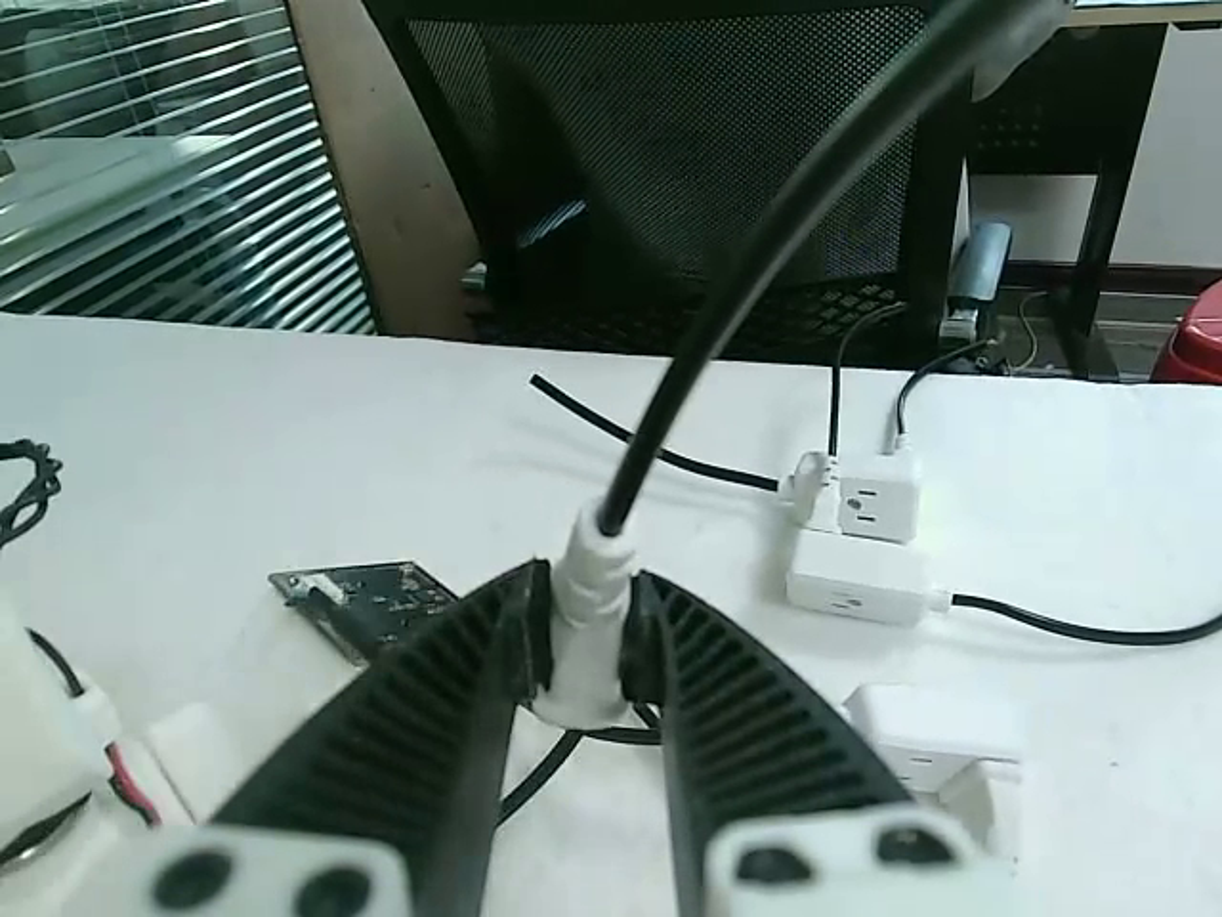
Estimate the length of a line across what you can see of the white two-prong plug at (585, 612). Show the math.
Actual size ≈ 1.1 cm
Endpoints: (553, 612), (627, 614)
Apparent size = √((627 − 553)² + (614 − 612)²) = 74 px
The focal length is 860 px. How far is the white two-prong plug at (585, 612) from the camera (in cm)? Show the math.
Distance from the camera = focal length × actual size ÷ apparent size = 860 × 1.1 ÷ 74 = 12.8 cm
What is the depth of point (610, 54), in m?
0.64
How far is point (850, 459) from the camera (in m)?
0.35
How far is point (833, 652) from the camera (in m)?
0.30
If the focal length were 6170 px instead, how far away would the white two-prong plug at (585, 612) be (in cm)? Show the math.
Distance from the camera = focal length × actual size ÷ apparent size = 6170 × 1.1 ÷ 74 = 91.7 cm
